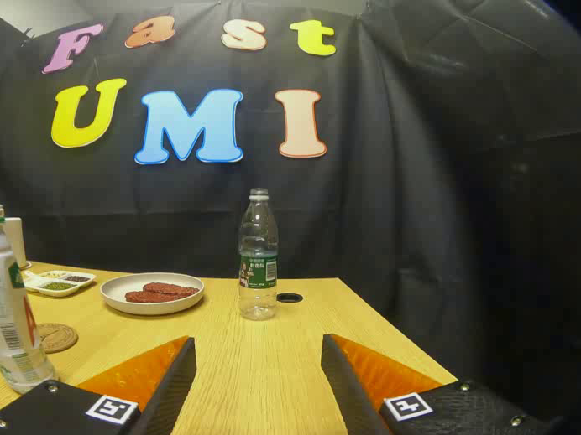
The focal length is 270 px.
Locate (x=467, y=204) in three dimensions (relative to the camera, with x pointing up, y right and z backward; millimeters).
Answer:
(53, 529, -700)

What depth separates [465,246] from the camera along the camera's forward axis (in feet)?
2.25

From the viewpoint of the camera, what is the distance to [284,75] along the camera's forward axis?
0.81 m

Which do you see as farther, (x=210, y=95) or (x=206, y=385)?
(x=210, y=95)

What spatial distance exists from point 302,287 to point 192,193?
1.478 feet

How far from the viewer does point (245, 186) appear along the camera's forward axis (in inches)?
31.42

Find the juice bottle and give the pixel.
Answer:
(1, 301)

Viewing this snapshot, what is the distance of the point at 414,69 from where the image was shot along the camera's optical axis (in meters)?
0.76

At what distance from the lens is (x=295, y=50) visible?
0.82 m

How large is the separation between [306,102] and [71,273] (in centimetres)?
87.9

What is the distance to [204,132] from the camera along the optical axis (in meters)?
0.78

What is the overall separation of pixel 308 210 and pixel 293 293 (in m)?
0.34

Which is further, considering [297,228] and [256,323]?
[297,228]

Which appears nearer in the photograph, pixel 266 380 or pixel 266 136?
pixel 266 380

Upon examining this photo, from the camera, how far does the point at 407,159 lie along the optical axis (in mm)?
767

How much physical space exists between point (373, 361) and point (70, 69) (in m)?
1.42

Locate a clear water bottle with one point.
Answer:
(258, 255)

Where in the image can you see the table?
[254, 422]

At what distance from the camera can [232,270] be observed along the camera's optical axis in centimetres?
79.7

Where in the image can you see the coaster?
(57, 337)

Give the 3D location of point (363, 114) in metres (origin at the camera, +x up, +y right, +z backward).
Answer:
(0.382, 0.240, -0.813)

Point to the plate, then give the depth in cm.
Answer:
[152, 292], 40.7 cm
